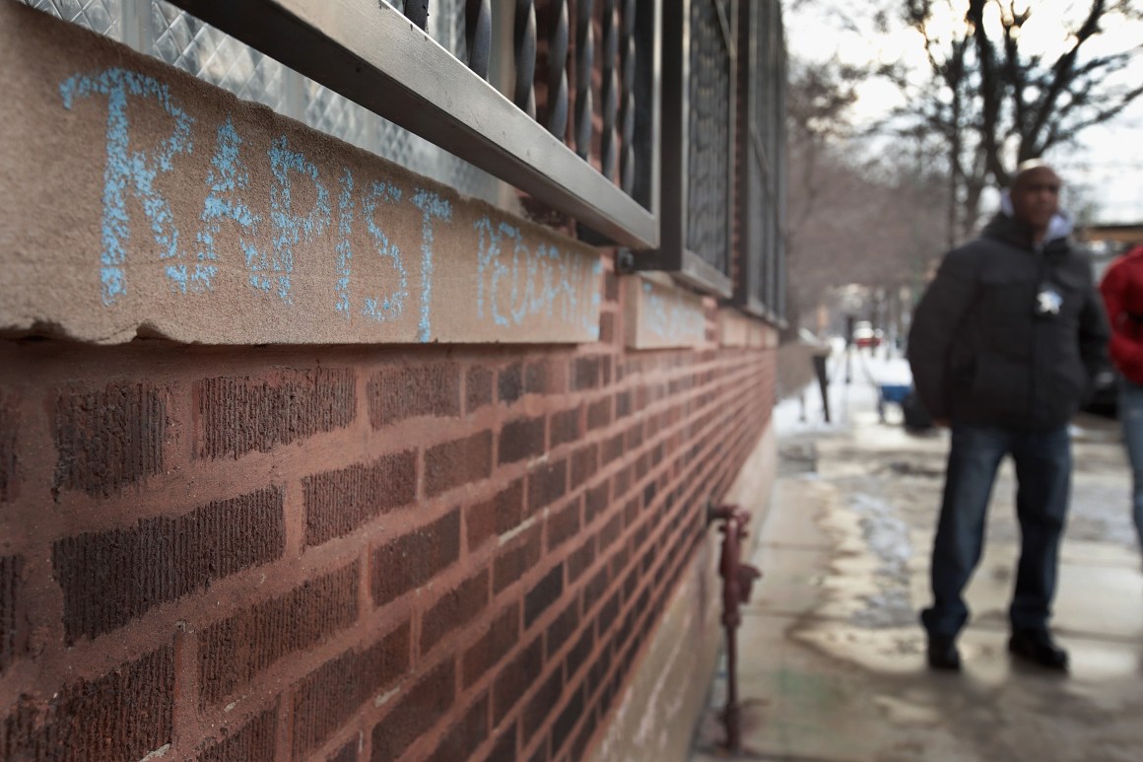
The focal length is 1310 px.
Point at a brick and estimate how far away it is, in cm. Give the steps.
Position in the image: (162, 558)
Edge pixels: (63, 595), (283, 518)
Apparent span = √((283 − 63)² + (595 − 518)²) = 233 px
Physical span ≈ 14.0 cm
Depth = focal length × physical span ÷ apparent span = 1310 × 14.0 ÷ 233 = 78.7 cm
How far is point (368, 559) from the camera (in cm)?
93.6
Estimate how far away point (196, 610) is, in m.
0.807
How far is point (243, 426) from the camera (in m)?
0.833
